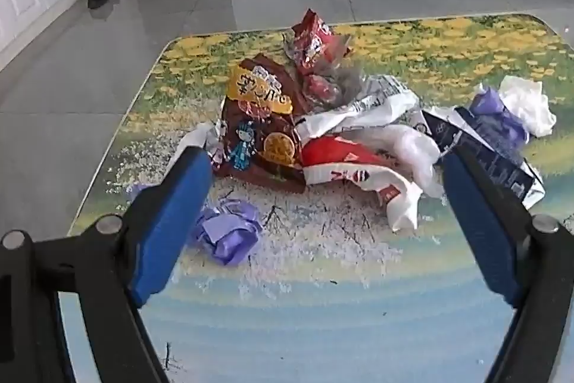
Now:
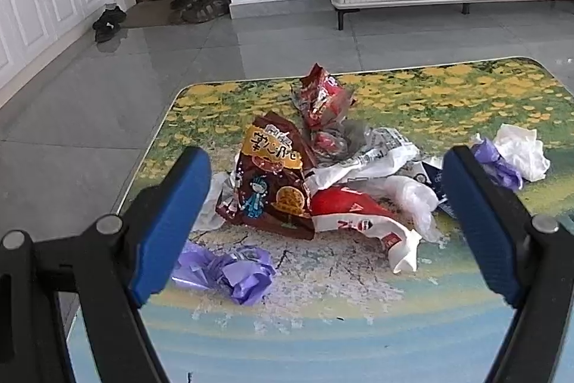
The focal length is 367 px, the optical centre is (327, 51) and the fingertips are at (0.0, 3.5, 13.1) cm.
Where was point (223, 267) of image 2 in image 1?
[204, 222]
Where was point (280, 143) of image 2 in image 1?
[268, 86]
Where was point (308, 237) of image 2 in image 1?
[299, 190]
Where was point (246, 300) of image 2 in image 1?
[230, 260]
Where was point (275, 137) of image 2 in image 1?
[263, 80]
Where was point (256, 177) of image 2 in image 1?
[243, 124]
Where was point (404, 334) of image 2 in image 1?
[403, 299]
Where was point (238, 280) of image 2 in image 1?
[220, 236]
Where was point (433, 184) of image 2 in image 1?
[434, 135]
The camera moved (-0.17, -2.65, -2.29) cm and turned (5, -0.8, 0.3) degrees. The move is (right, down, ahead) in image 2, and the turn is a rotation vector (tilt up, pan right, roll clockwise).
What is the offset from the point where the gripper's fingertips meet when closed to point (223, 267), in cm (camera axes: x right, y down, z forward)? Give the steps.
In image 1: (204, 222)
Lens distortion: too large to triangulate
Estimated depth ≈ 22.2 cm
Right of the camera ≈ -7.5 cm
Down from the camera ≈ 15.5 cm
Offset = (right, down, depth) - fingertips = (-7.5, 15.5, 22.2) - (0.0, 3.5, 13.1) = (-7.5, 12.0, 9.1) cm
Between the fingers? no
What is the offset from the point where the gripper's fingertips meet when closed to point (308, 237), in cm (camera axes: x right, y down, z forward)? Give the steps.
In image 1: (299, 190)
Lens distortion: too large to triangulate
Estimated depth ≈ 28.6 cm
Right of the camera ≈ -1.6 cm
Down from the camera ≈ 15.9 cm
Offset = (right, down, depth) - fingertips = (-1.6, 15.9, 28.6) - (0.0, 3.5, 13.1) = (-1.6, 12.4, 15.5) cm
Between the fingers? no
